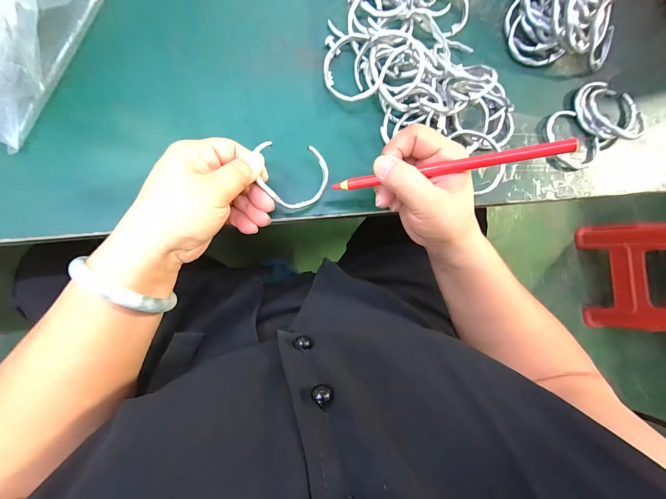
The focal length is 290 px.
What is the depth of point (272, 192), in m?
0.243
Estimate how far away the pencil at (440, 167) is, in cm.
21.1
